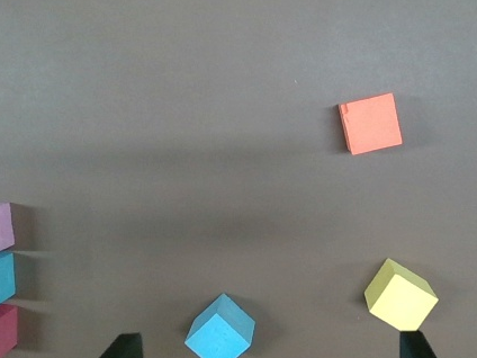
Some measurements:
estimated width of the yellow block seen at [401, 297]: 8.1 cm
